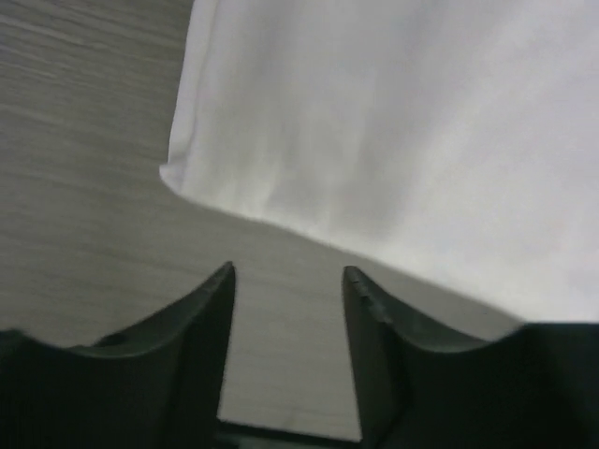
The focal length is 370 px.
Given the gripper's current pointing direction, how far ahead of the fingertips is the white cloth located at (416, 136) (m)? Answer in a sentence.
Projected onto the approach axis, the distance from the fingertips to the white cloth located at (416, 136) comes to 0.053 meters.
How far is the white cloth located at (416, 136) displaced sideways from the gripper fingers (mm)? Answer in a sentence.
The left/right gap between the gripper fingers and the white cloth located at (416, 136) measures 55 millimeters to the right.
